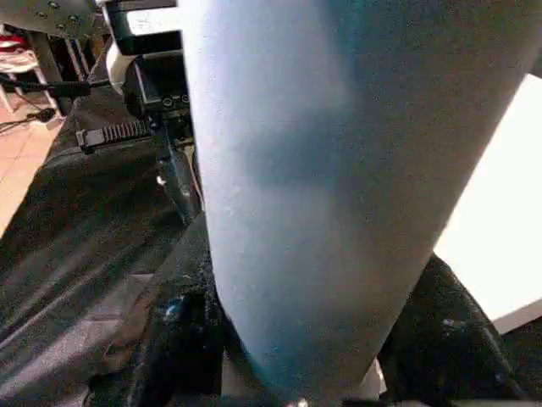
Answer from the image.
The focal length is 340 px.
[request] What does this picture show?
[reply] It shows a close-up of a smooth silvery-grey object in front of your wrist camera, with dark cloth and black equipment on the left and a white flat-sided object on the right.
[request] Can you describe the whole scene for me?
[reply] A large, smooth, silvery-grey object fills the middle of the view, narrowing toward the bottom between dark gripper parts. Dark cloth covers the surface on the left, with black mechanical parts and cables above it and a strip of tiled floor in the top left corner. On the right is a bright white object with flat sides.
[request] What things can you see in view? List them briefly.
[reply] Large grey cylinder-like object, black cloth, white flat-sided object, black mechanical parts, tiled floor
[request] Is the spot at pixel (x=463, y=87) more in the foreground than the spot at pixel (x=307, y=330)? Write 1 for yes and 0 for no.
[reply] 1
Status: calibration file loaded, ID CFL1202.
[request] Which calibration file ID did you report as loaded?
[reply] The loaded calibration file ID is CFL1202.
